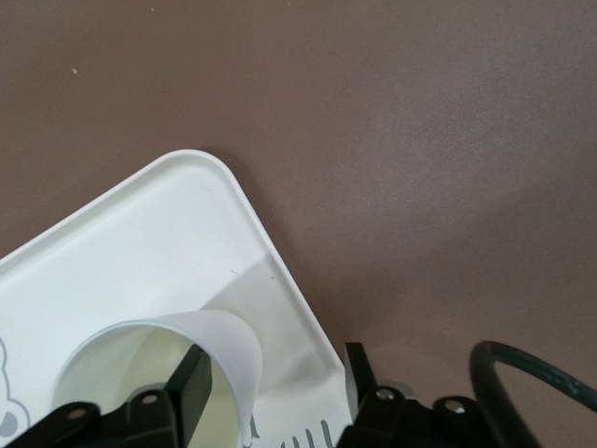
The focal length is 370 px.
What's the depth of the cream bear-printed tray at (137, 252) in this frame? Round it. approximately 23 cm
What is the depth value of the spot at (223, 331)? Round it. approximately 17 cm
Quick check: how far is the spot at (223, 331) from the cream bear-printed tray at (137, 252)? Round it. approximately 9 cm
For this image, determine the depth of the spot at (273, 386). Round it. approximately 21 cm
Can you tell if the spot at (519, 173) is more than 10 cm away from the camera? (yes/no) yes
